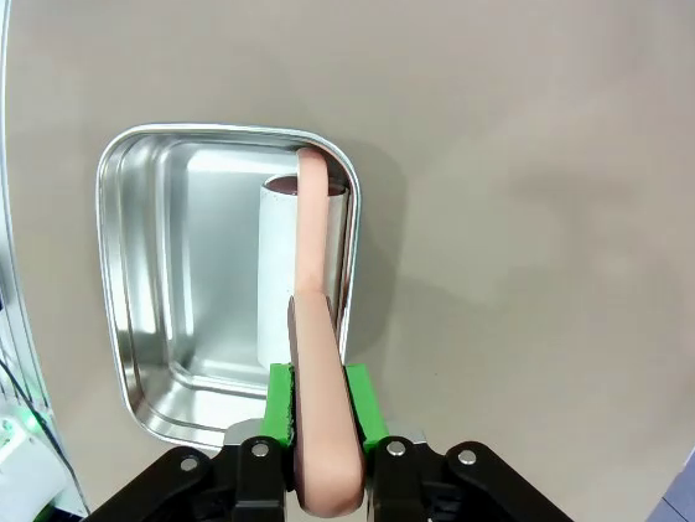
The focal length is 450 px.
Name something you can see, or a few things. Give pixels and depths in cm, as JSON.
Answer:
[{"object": "pan", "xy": [138, 336], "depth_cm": 24.6}]

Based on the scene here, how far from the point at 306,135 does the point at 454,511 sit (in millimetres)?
150

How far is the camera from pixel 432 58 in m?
0.221

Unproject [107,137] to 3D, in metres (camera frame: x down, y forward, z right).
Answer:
(-0.077, 0.240, -0.145)

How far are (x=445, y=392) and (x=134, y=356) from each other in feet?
0.660

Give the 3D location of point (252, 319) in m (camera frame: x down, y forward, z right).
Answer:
(0.036, 0.276, -0.060)

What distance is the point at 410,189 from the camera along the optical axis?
24.6cm

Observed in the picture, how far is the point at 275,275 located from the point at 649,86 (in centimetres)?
24.8

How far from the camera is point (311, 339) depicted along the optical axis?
0.160m

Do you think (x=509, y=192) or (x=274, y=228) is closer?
(x=274, y=228)

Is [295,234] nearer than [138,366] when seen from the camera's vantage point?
Yes

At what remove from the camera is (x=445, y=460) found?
107 mm

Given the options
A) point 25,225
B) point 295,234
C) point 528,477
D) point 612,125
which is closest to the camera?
point 295,234

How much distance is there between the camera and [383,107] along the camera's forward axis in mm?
232

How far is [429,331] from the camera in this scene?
275mm

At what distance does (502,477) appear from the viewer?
97 millimetres

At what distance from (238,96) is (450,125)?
117mm

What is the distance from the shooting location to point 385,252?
10.20 inches
